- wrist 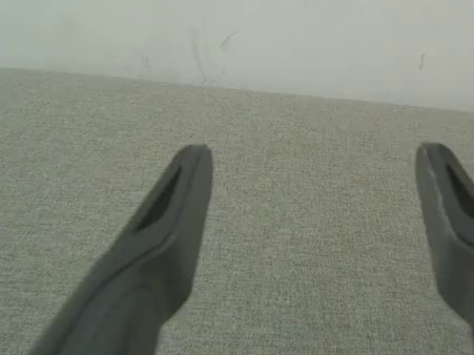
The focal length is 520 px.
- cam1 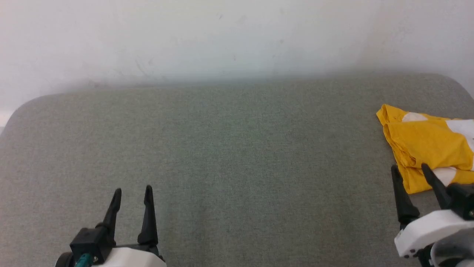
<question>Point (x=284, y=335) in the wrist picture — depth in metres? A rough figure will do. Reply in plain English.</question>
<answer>Approximately 0.25 meters.</answer>
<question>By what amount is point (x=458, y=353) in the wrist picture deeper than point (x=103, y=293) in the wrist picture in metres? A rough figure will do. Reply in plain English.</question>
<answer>Point (x=458, y=353) in the wrist picture sits 0.16 meters further back.</answer>
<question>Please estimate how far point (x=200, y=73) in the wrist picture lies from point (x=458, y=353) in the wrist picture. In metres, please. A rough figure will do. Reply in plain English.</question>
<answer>That's roughly 0.45 meters.</answer>
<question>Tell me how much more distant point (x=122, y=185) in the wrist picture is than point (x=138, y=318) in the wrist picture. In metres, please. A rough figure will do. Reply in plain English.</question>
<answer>0.26 meters.</answer>
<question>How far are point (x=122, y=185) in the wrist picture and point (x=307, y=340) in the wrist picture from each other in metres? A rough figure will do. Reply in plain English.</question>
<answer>That's roughly 0.16 meters.</answer>
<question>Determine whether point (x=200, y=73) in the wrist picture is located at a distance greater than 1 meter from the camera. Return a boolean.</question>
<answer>False</answer>
